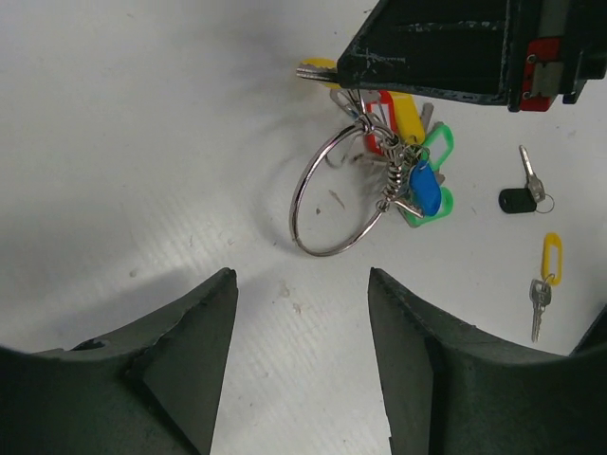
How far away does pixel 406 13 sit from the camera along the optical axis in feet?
0.457

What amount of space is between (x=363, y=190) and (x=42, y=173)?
0.179 metres

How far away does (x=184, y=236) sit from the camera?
0.194 m

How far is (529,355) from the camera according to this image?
66 mm

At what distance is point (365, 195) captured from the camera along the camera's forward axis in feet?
0.816

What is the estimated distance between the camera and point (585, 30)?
0.305ft

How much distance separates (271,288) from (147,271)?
0.220 feet

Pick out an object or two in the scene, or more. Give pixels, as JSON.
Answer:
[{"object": "keyring", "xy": [293, 210]}]

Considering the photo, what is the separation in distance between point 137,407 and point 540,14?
13.1 cm

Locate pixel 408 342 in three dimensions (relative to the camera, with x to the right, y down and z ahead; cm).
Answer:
(2.5, 2.6, 8.8)

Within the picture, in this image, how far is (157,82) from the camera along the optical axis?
19.5cm

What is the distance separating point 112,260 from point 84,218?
0.076 ft

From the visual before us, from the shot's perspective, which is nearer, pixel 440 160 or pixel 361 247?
pixel 361 247

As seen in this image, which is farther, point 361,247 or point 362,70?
point 361,247

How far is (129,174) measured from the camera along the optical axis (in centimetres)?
18.5

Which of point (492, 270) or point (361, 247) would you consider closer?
point (361, 247)

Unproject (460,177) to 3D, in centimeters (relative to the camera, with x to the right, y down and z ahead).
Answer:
(12.3, -4.2, 29.2)

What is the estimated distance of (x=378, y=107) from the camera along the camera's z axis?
0.848ft
